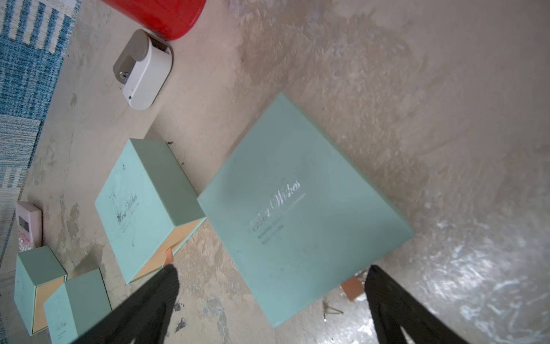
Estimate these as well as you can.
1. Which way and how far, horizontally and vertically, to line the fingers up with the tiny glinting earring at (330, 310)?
Slide 0.041 meters right and 0.056 meters down.
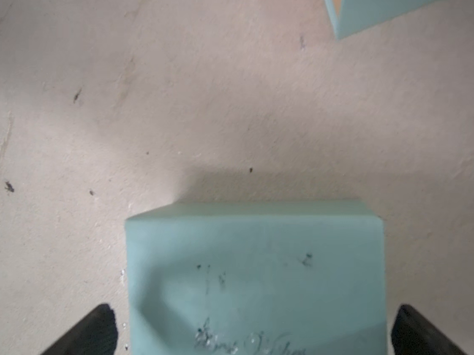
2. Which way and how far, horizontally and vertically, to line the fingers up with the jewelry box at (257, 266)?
Slide 0.000 meters right and 0.017 meters up.
